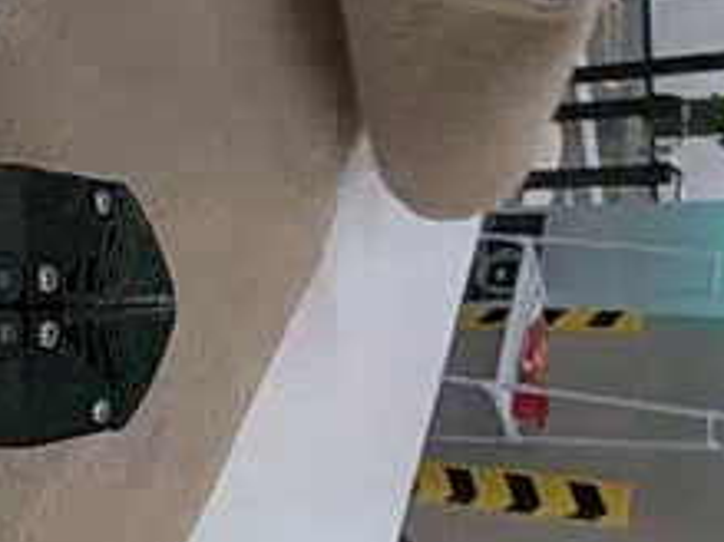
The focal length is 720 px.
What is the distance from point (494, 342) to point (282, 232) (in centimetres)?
218.6

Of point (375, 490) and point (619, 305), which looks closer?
point (375, 490)

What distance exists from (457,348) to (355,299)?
2.107 meters

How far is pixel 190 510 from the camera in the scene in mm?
256

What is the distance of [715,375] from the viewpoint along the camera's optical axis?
6.766ft

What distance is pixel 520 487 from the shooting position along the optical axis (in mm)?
2061

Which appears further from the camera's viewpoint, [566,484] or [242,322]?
[566,484]

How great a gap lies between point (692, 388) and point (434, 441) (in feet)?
2.614

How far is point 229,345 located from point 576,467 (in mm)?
1956

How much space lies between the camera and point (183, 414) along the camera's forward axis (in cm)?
25.4

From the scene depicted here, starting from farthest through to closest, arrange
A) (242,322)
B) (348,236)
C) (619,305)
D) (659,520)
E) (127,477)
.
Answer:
(619,305), (659,520), (348,236), (242,322), (127,477)

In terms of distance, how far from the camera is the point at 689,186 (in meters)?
8.778

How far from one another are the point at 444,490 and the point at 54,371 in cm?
212.3

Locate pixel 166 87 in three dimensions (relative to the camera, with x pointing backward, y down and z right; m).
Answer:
(-0.247, -0.061, -0.064)

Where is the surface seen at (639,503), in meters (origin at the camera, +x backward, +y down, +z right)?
(-1.914, 0.648, 0.773)

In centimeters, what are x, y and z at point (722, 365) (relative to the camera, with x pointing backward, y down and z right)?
(-207.5, 28.4, 108.8)

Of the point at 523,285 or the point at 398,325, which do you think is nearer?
the point at 398,325

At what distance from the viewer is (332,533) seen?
0.372 meters

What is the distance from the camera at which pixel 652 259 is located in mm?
2425

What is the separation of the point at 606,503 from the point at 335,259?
1836 mm

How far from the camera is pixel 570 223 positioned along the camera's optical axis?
2.656 metres

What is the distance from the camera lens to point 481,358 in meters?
2.400

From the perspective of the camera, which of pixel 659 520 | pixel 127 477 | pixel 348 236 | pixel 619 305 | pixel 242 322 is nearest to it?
pixel 127 477
